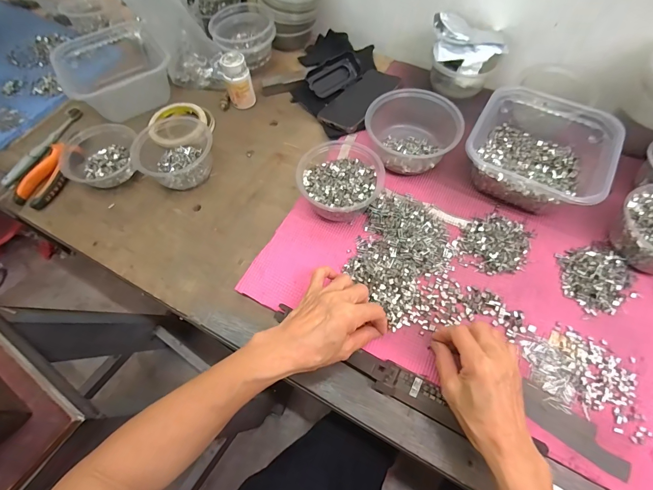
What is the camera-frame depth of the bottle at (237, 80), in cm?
58.3
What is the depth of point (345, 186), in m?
0.442
